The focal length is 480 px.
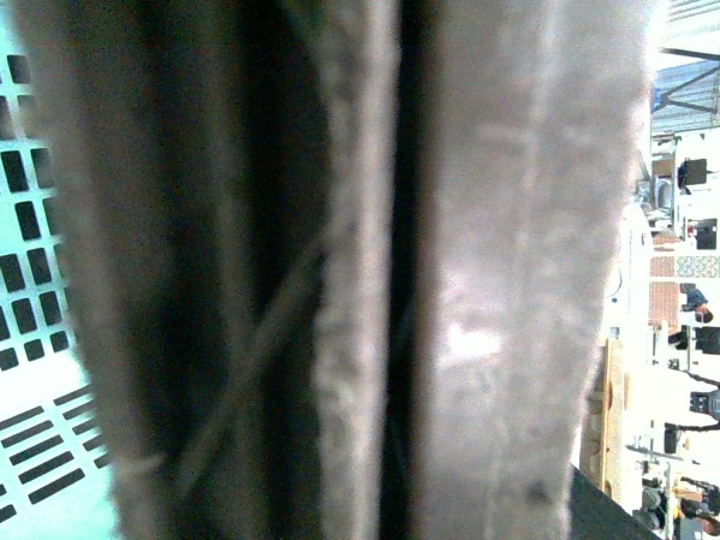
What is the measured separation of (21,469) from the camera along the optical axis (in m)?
0.237

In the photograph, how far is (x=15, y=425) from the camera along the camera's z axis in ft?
0.804

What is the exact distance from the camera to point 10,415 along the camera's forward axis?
9.64 inches

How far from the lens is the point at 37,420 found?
25.3cm
